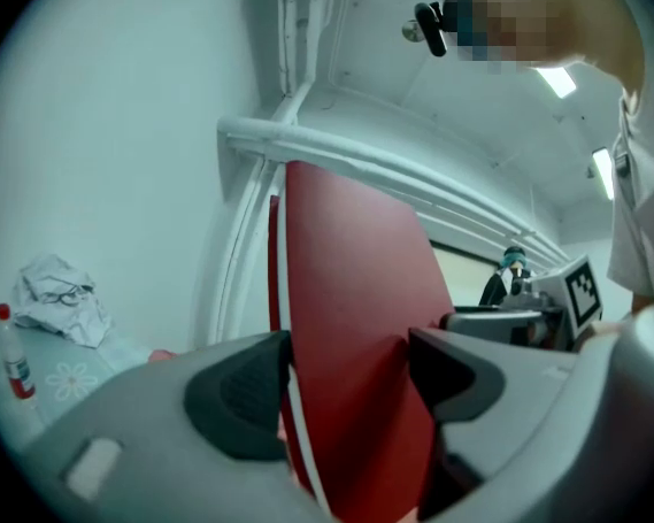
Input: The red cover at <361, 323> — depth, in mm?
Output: 88 mm
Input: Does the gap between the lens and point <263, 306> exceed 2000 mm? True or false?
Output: false
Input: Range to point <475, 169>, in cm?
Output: 153.1 cm
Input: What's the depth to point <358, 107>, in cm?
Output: 140.8 cm
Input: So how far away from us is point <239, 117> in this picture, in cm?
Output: 96.0 cm
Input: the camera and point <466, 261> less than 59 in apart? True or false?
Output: false
